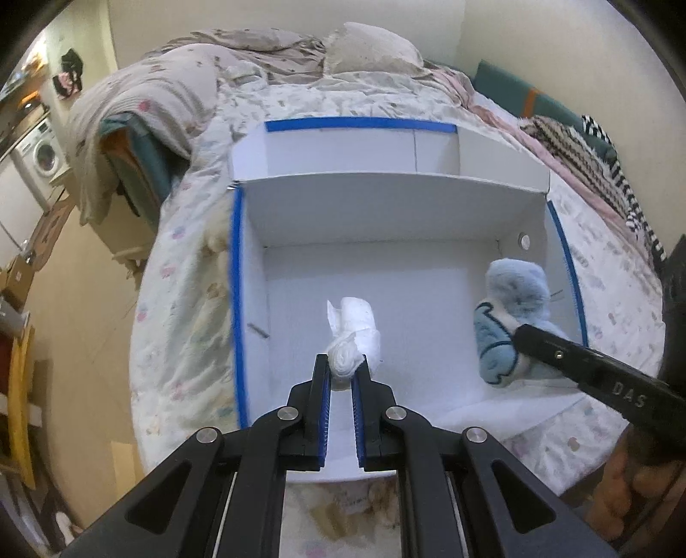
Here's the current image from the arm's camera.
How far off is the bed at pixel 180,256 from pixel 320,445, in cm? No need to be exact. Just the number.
35

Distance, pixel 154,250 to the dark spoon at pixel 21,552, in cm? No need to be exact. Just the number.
not in frame

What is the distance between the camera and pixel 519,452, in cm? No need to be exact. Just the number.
23

